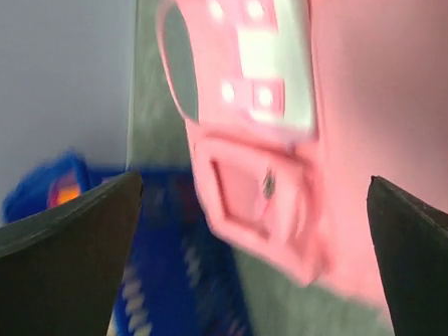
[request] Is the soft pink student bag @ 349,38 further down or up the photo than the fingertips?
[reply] up
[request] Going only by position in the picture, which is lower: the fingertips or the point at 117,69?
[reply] the fingertips
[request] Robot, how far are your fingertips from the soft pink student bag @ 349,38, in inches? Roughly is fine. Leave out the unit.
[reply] 5
